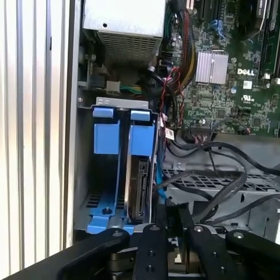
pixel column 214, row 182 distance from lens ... 30 centimetres
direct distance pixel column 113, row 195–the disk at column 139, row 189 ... 9 centimetres
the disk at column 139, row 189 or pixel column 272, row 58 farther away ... pixel column 272, row 58
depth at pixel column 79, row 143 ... 21 centimetres
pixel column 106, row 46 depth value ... 22 centimetres
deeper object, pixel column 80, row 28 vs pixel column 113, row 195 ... pixel column 113, row 195
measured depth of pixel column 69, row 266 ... 8 centimetres
